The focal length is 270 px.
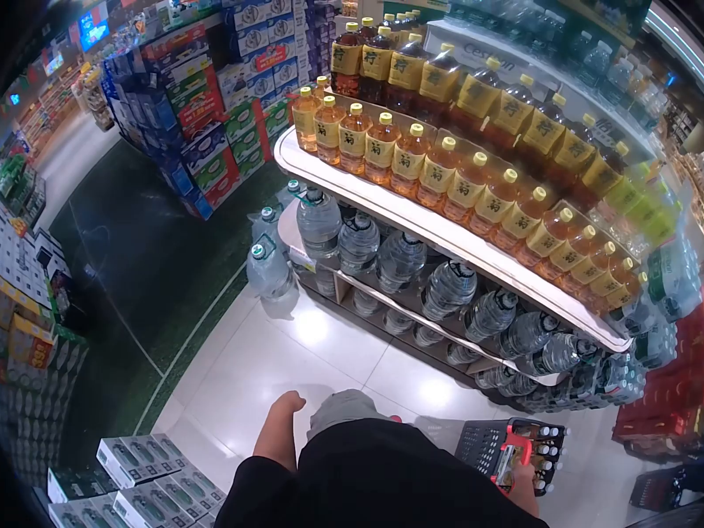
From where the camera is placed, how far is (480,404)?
1309 millimetres

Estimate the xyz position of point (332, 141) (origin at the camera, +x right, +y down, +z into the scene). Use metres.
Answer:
(-0.060, -0.347, 0.711)

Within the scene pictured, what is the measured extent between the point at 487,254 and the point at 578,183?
1.041 ft

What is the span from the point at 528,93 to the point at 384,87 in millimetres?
363

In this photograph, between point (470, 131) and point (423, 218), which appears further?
point (423, 218)

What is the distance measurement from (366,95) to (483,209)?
43.5 cm

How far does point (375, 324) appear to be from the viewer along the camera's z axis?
1.425 meters

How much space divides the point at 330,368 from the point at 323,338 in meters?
0.182

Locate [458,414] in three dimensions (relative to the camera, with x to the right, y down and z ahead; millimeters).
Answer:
(599, 874, 1297)

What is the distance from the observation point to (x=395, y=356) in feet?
4.830

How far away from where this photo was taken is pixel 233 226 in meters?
1.924

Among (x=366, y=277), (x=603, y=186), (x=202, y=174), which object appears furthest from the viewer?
(x=202, y=174)

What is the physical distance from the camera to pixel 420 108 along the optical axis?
579 mm

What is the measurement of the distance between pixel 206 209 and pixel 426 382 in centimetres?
188.2

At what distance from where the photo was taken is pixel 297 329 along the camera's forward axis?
1523 mm

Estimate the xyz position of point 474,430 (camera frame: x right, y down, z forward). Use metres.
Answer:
(0.599, 0.846, 1.071)

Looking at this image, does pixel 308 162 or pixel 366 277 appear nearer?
pixel 308 162

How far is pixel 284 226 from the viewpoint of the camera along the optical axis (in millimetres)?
1189

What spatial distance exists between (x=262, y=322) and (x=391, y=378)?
826mm

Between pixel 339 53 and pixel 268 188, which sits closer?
pixel 339 53

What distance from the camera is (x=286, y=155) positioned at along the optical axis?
82.5 centimetres

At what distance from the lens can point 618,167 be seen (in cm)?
34.5

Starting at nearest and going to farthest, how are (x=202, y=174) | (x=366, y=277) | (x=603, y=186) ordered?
(x=603, y=186) < (x=366, y=277) < (x=202, y=174)
